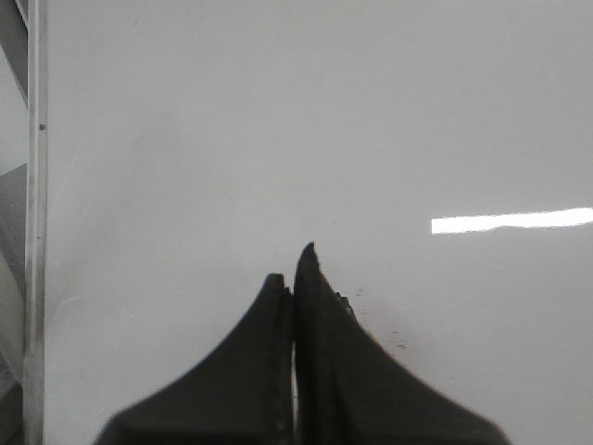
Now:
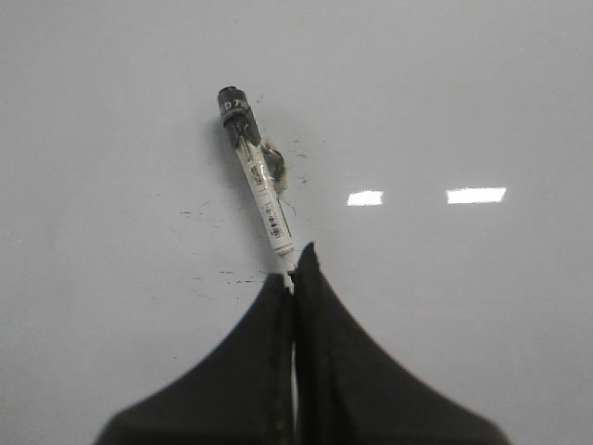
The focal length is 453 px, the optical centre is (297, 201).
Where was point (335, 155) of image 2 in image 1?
[434, 345]
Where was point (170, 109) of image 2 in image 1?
hidden
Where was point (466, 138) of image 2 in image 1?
[565, 331]
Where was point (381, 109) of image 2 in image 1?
[476, 301]
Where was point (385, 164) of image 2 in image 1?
[484, 355]
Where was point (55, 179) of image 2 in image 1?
[189, 363]
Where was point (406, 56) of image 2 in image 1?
[497, 249]
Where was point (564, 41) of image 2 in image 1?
out of view
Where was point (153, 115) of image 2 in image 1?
hidden
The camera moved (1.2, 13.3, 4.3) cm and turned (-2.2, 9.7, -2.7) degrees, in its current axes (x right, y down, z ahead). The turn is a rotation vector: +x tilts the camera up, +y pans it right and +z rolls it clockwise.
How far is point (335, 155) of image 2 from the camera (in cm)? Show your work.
Match in image 1: (434, 345)
Lens distortion: small
Without the rotation = (434, 345) rotated by (2.2, -9.7, 2.7) degrees = (346, 326)
Disparity in y = 326 − 155 = 171 px
Pixels from centre = 326 − 201 = 125 px
Depth = (focal length × move down − pixels from centre × move ahead) ÷ disparity = (453 × 13.3 − 125 × 4.3) ÷ 171 = (6024.9 − 537.5) ÷ 171 = 5487.4 ÷ 171 = 32.1 cm
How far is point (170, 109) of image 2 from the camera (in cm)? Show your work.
Match in image 1: hidden, so can't triangulate
Depth ≈ 33.1 cm
